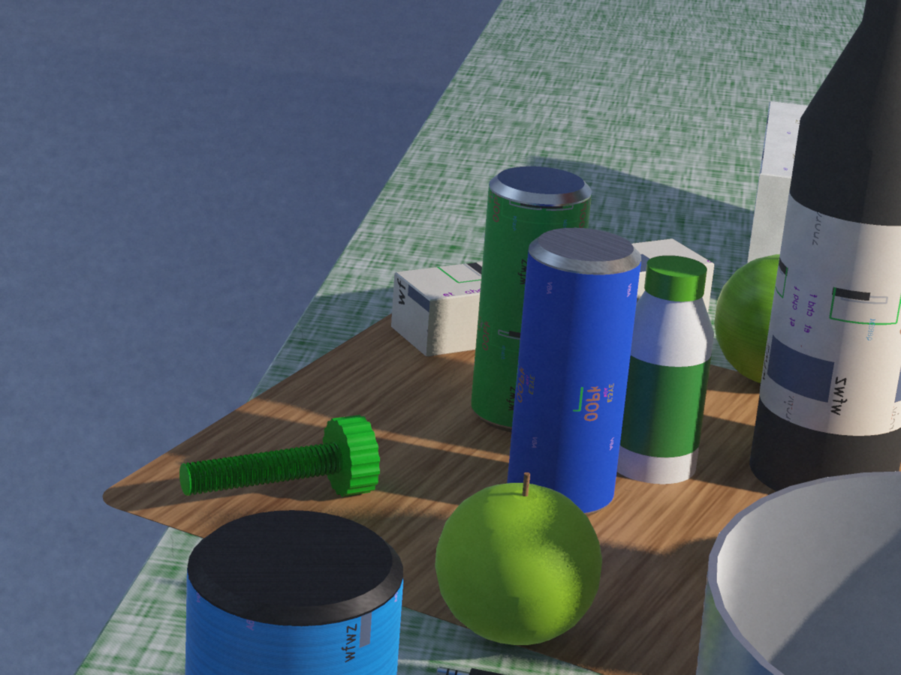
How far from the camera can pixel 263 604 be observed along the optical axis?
616mm

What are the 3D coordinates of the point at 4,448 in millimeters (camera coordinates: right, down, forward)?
(-560, 140, 2366)

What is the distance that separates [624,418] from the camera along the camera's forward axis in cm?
95.3

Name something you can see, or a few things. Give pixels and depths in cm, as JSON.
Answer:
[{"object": "bottle", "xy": [667, 373], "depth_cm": 93.2}]

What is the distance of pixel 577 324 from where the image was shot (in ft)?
2.86

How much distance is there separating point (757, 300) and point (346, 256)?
0.989 feet

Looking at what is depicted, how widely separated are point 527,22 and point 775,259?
2.781ft

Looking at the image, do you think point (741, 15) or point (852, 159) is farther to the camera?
point (741, 15)

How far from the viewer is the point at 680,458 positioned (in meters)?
0.95

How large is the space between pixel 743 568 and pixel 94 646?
0.901 ft

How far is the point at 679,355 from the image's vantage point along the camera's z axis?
0.93 meters

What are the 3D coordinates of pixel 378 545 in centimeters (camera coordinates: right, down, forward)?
(-2.5, 7.3, 65.7)

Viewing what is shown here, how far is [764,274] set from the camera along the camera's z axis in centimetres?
105.1

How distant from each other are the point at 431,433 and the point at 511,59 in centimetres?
79.3

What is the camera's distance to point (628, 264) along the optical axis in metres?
0.87

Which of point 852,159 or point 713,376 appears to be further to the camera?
point 713,376

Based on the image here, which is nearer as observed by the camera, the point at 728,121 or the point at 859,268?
the point at 859,268

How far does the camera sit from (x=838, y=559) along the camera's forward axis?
2.400 ft
